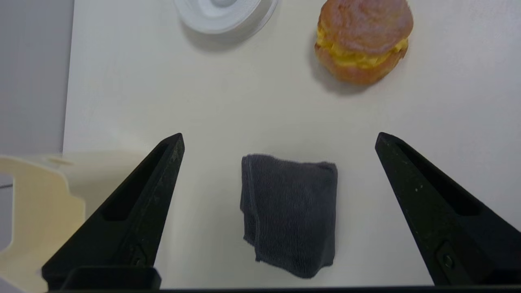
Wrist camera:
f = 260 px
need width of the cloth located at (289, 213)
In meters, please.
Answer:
0.087 meters.
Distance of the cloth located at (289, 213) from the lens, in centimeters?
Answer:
22.7 centimeters.
